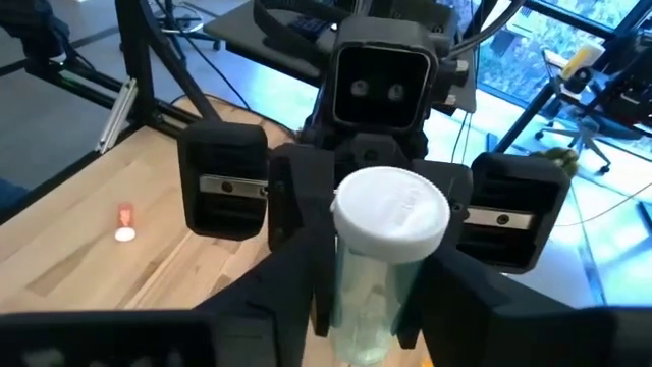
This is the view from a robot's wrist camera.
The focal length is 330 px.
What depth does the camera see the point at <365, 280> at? 3.1 in
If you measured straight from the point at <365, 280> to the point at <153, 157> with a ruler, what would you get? 26.3 in
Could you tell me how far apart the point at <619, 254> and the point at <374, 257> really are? 119.7 in
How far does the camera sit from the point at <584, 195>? 106.1 in
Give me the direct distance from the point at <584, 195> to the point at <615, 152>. 43.7 in
